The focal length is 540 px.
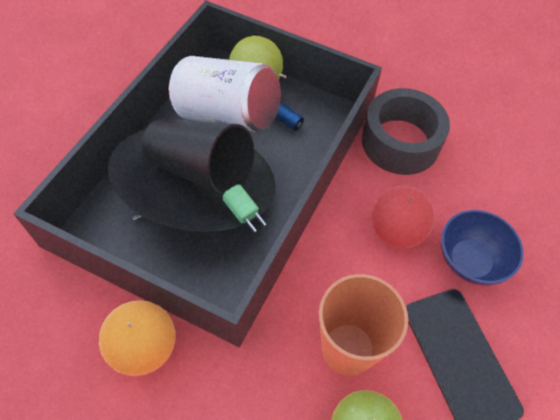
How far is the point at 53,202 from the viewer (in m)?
0.60

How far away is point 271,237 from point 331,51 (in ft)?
0.84

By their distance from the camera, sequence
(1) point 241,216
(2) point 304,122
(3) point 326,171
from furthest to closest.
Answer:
(2) point 304,122, (3) point 326,171, (1) point 241,216

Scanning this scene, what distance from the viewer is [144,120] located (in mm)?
710

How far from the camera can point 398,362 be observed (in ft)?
1.86

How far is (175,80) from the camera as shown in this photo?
24.16 inches

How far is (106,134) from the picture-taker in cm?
64.3

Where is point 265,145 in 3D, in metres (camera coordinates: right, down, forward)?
(-0.019, -0.084, 0.706)

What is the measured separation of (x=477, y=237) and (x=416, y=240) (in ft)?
0.30

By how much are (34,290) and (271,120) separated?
322mm

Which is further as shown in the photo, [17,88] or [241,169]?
[17,88]

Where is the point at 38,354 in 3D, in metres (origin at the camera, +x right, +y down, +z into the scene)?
(-0.248, 0.149, 0.565)

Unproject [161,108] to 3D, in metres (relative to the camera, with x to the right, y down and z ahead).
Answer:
(-0.159, -0.136, 0.733)

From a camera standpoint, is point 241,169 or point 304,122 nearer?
point 241,169

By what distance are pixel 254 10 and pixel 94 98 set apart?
283mm

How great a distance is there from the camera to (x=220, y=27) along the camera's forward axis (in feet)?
2.48

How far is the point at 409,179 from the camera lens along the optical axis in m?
0.69

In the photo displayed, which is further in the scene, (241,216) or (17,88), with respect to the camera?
(17,88)

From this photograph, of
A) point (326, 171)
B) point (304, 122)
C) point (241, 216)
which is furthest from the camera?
point (304, 122)

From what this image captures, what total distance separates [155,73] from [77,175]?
16.4 centimetres

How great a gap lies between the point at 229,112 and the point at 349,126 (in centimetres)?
14.7

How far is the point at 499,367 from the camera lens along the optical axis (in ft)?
1.83

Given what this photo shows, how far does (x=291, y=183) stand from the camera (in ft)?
2.22
